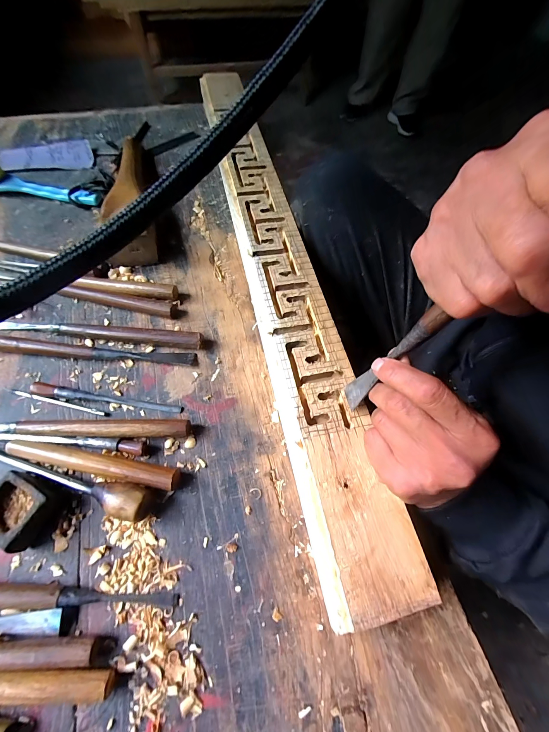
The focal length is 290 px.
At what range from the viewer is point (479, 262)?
14.1 centimetres

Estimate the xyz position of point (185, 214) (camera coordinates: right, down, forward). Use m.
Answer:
(-0.136, -0.233, 0.451)

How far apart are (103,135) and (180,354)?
0.500 m

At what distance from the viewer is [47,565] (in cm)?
24.3

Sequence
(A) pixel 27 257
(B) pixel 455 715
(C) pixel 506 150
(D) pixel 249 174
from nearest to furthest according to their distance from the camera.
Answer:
(C) pixel 506 150 → (B) pixel 455 715 → (A) pixel 27 257 → (D) pixel 249 174

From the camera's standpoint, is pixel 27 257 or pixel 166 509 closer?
pixel 166 509

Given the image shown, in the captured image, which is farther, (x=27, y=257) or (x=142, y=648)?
(x=27, y=257)

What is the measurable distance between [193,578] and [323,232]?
39.8cm

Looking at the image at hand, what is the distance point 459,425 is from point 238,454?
0.621 feet

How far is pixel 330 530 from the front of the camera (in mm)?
234

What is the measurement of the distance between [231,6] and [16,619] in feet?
7.367

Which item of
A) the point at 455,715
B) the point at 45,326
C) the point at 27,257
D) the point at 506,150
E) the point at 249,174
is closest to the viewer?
the point at 506,150

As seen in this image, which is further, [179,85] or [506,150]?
[179,85]

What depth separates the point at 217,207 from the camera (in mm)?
462

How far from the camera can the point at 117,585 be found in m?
0.237

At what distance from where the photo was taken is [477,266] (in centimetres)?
14.2

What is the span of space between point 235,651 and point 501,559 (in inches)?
8.63

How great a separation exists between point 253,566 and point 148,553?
8.9 cm

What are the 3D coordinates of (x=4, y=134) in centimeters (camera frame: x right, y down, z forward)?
(-48.3, -41.3, 52.5)

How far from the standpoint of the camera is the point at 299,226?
40.1 cm

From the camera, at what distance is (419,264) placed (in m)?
0.173

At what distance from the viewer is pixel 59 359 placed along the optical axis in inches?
12.86

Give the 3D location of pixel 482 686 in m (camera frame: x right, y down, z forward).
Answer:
(0.155, 0.239, 0.219)
